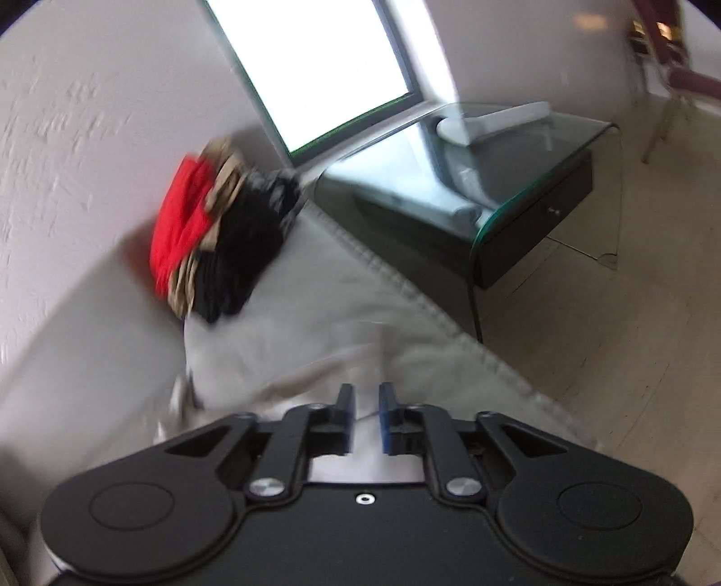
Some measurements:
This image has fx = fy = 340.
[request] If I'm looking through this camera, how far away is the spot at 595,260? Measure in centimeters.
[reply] 87 cm
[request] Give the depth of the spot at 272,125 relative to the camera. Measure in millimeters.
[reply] 626 mm
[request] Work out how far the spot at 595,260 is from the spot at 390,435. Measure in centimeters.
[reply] 108 cm
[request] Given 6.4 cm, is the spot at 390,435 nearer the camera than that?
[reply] No
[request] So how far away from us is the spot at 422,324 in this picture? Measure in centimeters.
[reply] 31 cm
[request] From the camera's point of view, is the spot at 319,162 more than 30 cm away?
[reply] Yes
